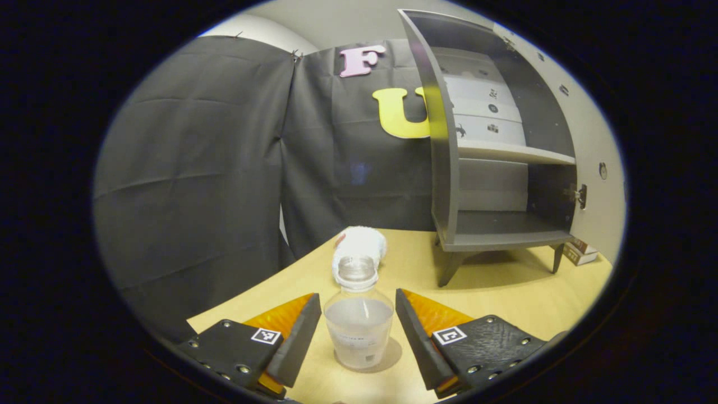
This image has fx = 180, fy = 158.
By how much does the camera's distance to the surface at (392, 134) exceed its distance to the white fluffy cloth located at (362, 241)? A rough figure will do.
Answer:
361mm
What's the camera depth reading for the grey cabinet located at (493, 238)? A rough figure will do.
Answer:
328mm
How far is the grey cabinet located at (493, 238) away from the white fluffy cloth located at (362, 241)? A rough figure will do.
Answer:
333mm
